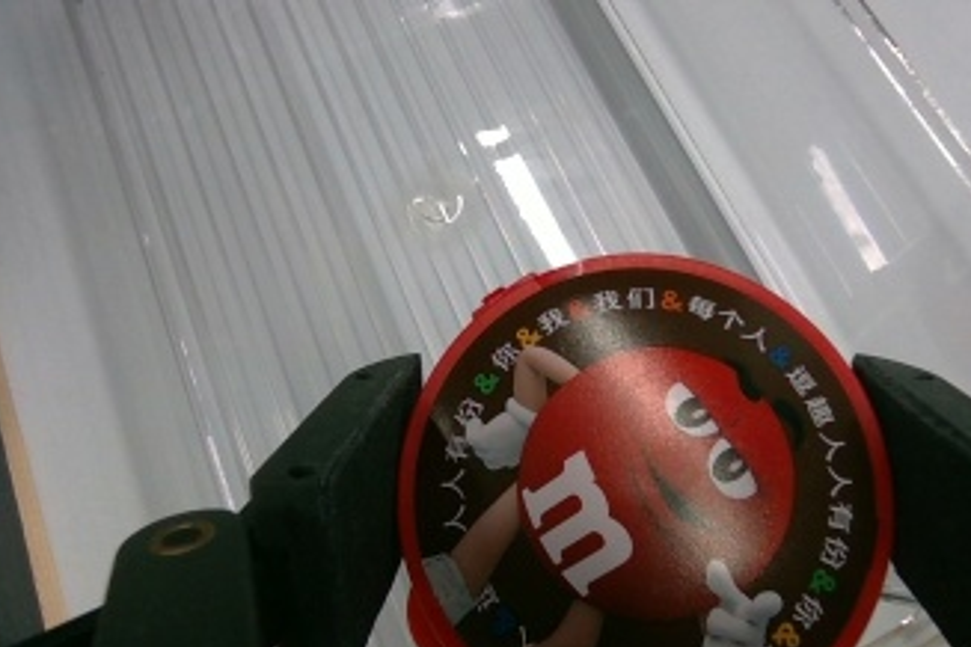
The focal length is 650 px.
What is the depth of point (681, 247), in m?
0.178
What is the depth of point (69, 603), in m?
0.148
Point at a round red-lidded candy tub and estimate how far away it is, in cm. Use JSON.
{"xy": [651, 494], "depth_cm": 7.1}
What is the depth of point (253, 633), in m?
0.050
